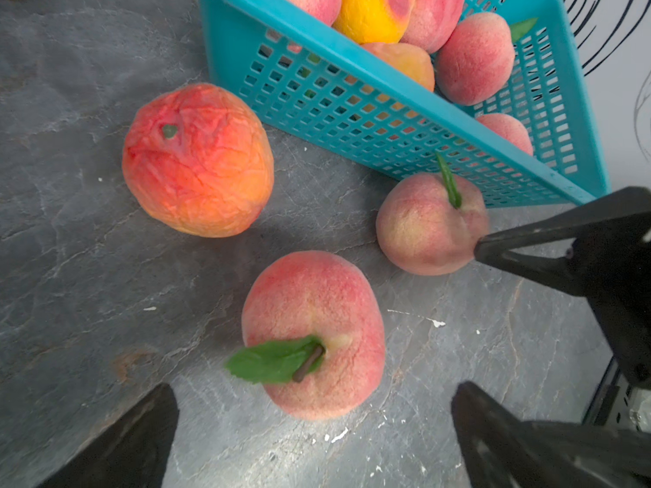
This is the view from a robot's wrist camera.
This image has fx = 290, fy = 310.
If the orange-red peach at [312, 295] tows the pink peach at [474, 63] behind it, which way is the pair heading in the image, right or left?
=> left
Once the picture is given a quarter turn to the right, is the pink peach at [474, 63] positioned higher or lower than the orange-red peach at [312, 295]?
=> lower
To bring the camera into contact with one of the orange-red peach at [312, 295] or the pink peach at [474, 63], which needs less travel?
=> the orange-red peach
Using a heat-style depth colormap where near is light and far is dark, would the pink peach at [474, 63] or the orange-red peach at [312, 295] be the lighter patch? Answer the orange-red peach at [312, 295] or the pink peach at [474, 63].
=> the orange-red peach
